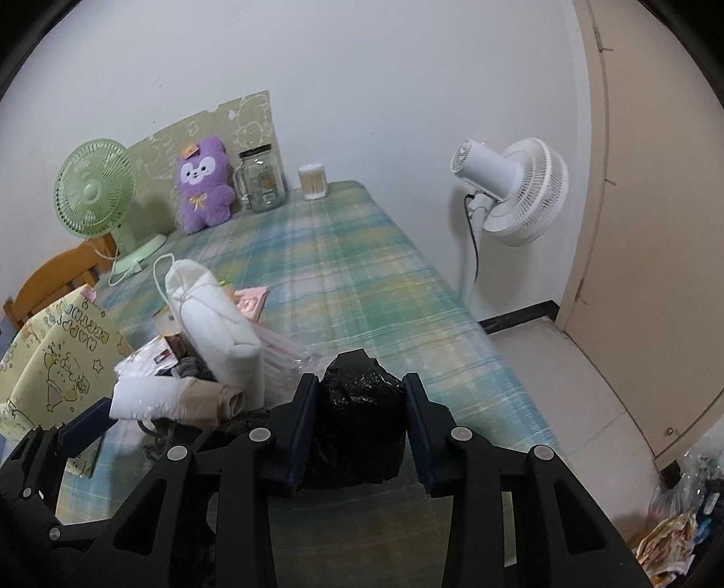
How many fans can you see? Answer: Two fans
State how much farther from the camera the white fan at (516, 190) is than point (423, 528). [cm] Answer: 40.7 centimeters
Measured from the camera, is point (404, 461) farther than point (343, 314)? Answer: No
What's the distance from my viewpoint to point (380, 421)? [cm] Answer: 9.9 centimeters
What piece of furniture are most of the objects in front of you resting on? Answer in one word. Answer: Table
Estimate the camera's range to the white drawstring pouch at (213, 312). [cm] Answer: 13.3 centimeters
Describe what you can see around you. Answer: I see a room with pale walls and a table covered by a plaid cloth, with a black plastic bag at my gripper and a white pouch and other small items piled beside it. Towards the back of the table are a green fan, a purple plush toy, a glass jar with a handle and a small container of thin sticks. To the right are a white fan, a beige door and some plastic bags on the floor.
